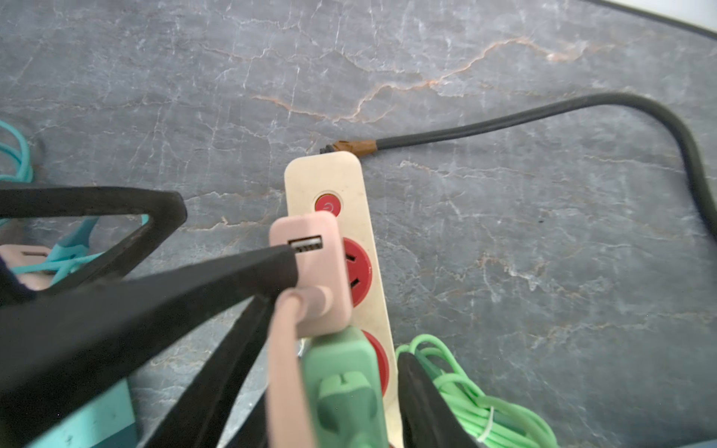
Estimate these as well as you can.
Prompt: What's the forward offset of the red button at (327, 202) from the fingertips along the tool axis? [cm] Answer in JSON.
Response: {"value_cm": 6.9}

Prompt: Need the left-right offset of the red button at (327, 202) wrt the fingertips. [cm] Answer in JSON. Count right as positive.
Response: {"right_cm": -1.4}

Prompt: Which way, up or down in the wrist camera picture, should the jaws move so they point straight at the red button at (327, 202)? Answer in JSON.
Response: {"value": "up"}

